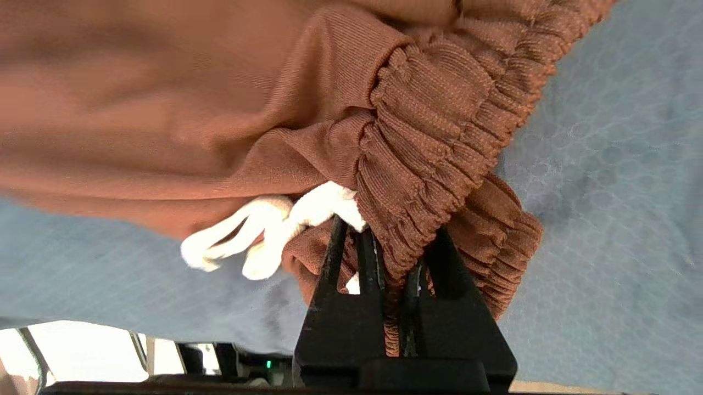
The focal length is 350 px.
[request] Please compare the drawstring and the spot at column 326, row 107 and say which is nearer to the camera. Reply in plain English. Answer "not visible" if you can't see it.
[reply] The spot at column 326, row 107, I think.
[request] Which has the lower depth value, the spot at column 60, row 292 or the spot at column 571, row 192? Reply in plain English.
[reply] That's the spot at column 571, row 192.
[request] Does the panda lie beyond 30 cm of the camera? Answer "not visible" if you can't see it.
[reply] not visible
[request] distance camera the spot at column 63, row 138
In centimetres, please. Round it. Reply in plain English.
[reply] 15 cm from the camera.
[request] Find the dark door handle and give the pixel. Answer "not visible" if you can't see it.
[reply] not visible
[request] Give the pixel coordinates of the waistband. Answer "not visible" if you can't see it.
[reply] column 440, row 109
